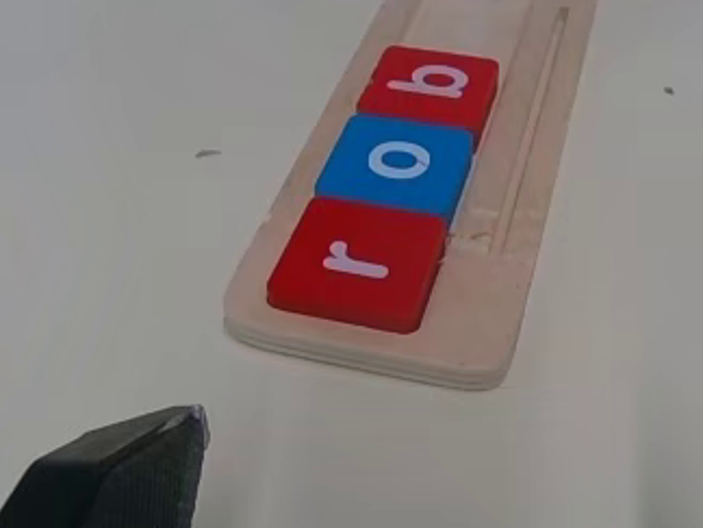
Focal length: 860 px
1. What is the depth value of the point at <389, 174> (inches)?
8.4 in
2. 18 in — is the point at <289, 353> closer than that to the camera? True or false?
True
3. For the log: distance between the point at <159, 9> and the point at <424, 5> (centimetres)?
8.4 cm
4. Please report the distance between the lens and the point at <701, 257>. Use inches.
7.9 in
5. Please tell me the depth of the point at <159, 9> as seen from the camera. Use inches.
11.3 in
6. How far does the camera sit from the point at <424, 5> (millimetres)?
284 mm
